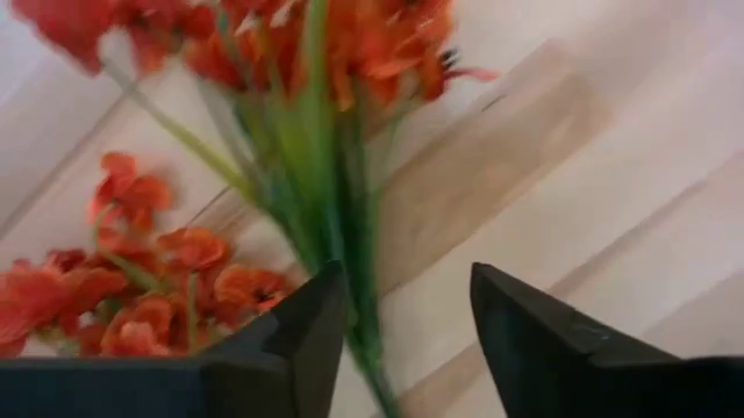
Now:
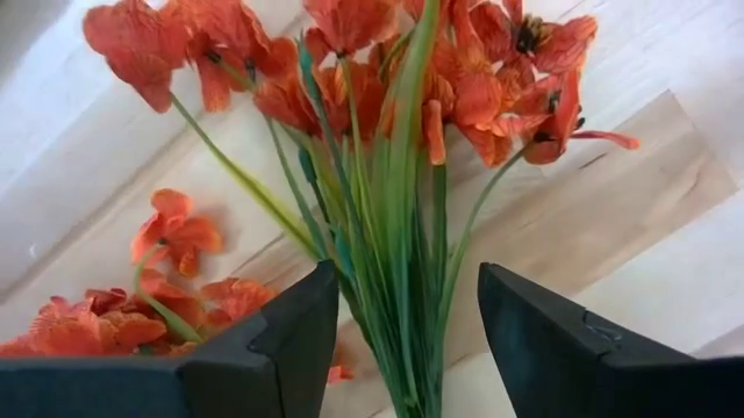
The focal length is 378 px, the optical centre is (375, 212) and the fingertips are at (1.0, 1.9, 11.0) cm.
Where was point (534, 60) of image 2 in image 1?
[418, 12]
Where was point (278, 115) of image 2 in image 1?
[207, 75]
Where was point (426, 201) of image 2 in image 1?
[348, 147]
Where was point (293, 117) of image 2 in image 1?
[221, 76]
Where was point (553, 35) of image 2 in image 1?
out of view
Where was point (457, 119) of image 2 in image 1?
[358, 67]
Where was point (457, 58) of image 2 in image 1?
[352, 11]
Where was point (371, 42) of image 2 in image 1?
[286, 2]
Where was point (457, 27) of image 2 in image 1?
out of view
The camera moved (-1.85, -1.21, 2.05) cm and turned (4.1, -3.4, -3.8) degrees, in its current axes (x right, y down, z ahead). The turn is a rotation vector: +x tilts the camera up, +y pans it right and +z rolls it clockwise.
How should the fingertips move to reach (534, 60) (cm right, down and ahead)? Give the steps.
In image 1: (418, 12)
Lens distortion: small
With the camera's turn undone = (418, 12) rotated by (-4.1, 3.4, 3.8) degrees = (451, 48)
Shift in x = 451 − 534 = -83 px
Pixels from centre = 451 − 375 = 76 px
Depth = (focal length × move right − pixels from centre × move ahead) / shift = (378 × (-1.85) − 76 × 2.05) / (-83) = (-699.3 − 155.8) / (-83) = -855.1 / (-83) = 10.3 cm
Right of the camera = (x − centre x) × depth / focal length = (534 − 375) × 10.3 / 378 = 4.3 cm
Down from the camera = (y − centre y) × depth / focal length = (60 − 212) × 10.3 / 378 = -4.1 cm
Offset = (right, down, depth) − fingertips = (4.3, -4.1, 10.3) − (1.0, 1.9, 11.0) = (3.3, -6.0, -0.7) cm
Would closing now pinch that exact spot? no
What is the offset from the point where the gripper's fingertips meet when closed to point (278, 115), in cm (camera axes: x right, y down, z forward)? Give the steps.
In image 1: (207, 75)
Lens distortion: small
With the camera's turn undone = (207, 75) rotated by (-4.1, 3.4, 3.8) degrees = (245, 98)
Shift in x = 245 − 278 = -33 px
Pixels from centre = 245 − 375 = -130 px
Depth = (focal length × move right − pixels from centre × move ahead) / shift = (378 × (-1.85) − (-130) × 2.05) / (-33) = (-699.3 − (-266.5)) / (-33) = -432.8 / (-33) = 13.1 cm
Right of the camera = (x − centre x) × depth / focal length = (278 − 375) × 13.1 / 378 = -3.4 cm
Down from the camera = (y − centre y) × depth / focal length = (115 − 212) × 13.1 / 378 = -3.4 cm
Offset = (right, down, depth) − fingertips = (-3.4, -3.4, 13.1) − (1.0, 1.9, 11.0) = (-4.4, -5.3, 2.1) cm
Would closing now pinch that exact spot? no
